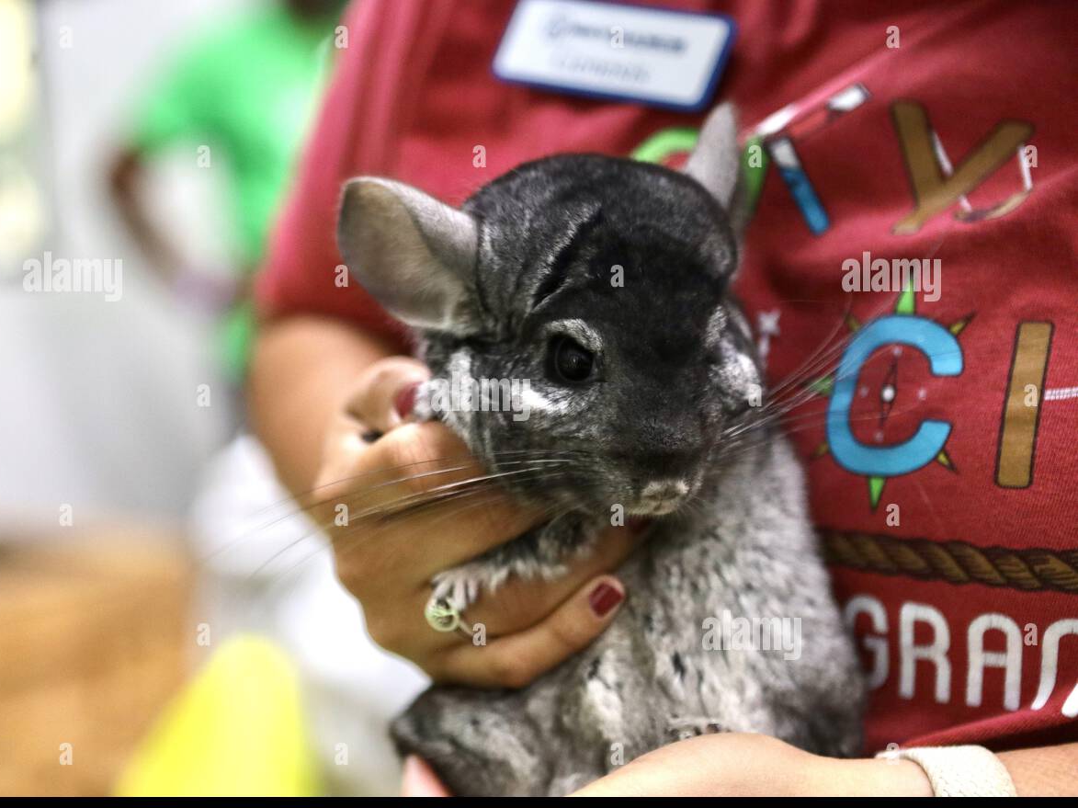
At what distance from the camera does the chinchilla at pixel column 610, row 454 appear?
47.7 centimeters
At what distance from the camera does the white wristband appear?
47.5 centimeters
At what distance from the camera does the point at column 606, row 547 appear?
53.2 centimeters
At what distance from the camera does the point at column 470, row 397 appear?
51.6 centimeters
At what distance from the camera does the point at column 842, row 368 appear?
52.5 centimeters
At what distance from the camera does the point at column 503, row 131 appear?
61.4 centimeters
